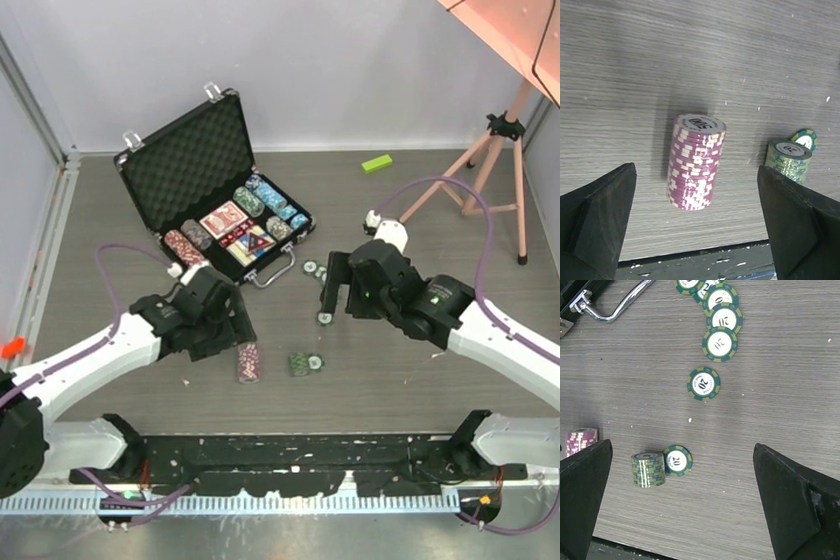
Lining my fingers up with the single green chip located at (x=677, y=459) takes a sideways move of 0.8 cm to the left.
